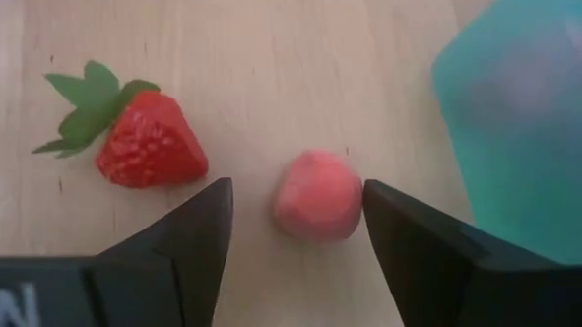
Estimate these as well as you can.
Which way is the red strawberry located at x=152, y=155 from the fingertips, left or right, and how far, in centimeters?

4.4 to the left

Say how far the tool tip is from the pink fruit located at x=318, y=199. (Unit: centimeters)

0.7

